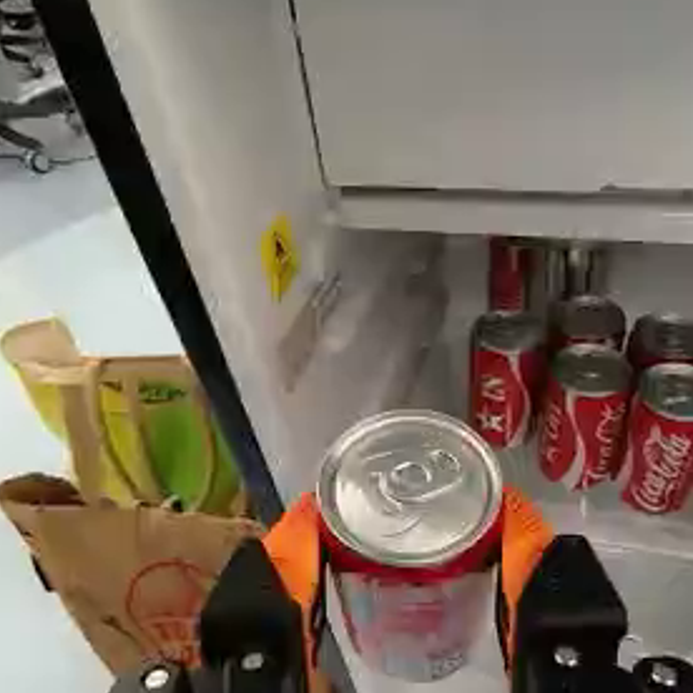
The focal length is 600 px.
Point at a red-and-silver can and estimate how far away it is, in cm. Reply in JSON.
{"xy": [679, 397], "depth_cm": 38.2}
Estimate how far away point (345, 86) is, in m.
0.24
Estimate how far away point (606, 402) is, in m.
0.39
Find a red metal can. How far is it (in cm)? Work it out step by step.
Location: (508, 340)
Endpoints: (507, 312), (507, 448)
Span in pixels = 448 - 312 = 136 px
True span ≈ 10.3 cm
Depth = focal length · true span / span in pixels = 600 · 10.3 / 136 = 45.4 cm
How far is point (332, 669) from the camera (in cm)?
55.7
